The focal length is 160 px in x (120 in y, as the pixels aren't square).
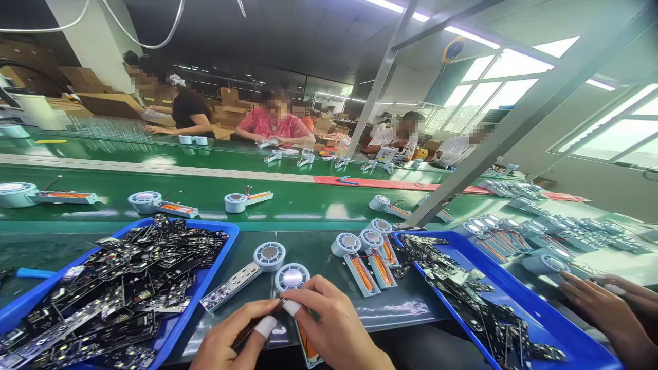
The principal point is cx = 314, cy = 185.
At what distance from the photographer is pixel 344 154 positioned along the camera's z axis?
1.092 metres

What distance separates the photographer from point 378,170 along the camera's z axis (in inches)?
48.85

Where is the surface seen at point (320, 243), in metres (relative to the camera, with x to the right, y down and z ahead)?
(0.015, 0.196, 0.412)

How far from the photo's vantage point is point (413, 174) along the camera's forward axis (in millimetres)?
4305

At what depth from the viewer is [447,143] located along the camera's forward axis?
186.4 cm

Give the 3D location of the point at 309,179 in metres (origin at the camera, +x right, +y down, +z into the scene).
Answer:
(-0.025, -0.038, 0.775)

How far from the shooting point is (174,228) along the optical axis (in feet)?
1.191

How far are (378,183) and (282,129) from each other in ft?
2.668

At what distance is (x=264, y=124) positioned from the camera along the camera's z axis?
3.590 feet

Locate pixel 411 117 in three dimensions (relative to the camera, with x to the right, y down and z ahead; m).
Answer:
(0.853, -0.807, 1.436)

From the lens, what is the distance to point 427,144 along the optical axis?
3302 millimetres

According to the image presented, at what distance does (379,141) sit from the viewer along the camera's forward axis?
153.3 cm

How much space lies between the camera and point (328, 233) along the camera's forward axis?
1.443 ft
